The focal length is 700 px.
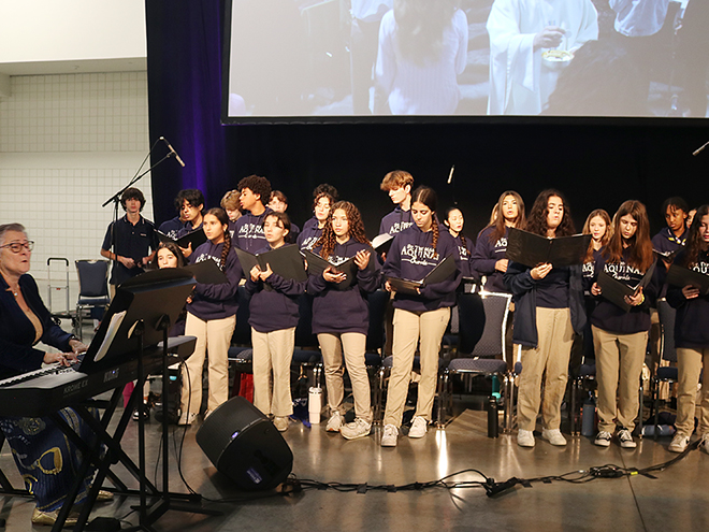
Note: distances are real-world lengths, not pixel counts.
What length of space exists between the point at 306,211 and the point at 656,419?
4.20m

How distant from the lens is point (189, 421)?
4.90m

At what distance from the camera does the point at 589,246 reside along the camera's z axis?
168 inches

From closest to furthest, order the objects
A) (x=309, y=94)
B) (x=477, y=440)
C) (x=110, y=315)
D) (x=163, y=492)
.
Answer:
(x=110, y=315)
(x=163, y=492)
(x=477, y=440)
(x=309, y=94)

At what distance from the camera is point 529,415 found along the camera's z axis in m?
4.56

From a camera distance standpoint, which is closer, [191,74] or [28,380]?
[28,380]

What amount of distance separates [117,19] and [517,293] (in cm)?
808

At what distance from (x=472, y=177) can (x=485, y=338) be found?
2.62 metres

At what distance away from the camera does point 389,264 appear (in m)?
4.80

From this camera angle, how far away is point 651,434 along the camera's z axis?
15.7ft

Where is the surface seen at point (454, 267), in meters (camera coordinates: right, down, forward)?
(0.65, 0.01, 4.48)

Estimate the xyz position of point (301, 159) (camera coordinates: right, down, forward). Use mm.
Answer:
(-582, -1162, 7594)

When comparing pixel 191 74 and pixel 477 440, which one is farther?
pixel 191 74

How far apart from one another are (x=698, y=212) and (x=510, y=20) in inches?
116

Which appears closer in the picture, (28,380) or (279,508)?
(28,380)

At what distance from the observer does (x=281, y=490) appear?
362cm

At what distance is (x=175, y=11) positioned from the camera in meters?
7.69

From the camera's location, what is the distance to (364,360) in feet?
15.7

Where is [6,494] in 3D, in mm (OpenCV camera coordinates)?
(-1762, 1160, 3501)

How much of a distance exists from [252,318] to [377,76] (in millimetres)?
3176

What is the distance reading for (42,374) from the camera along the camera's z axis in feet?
9.26

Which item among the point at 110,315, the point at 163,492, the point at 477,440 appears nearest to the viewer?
the point at 110,315

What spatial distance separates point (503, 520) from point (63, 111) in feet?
34.6
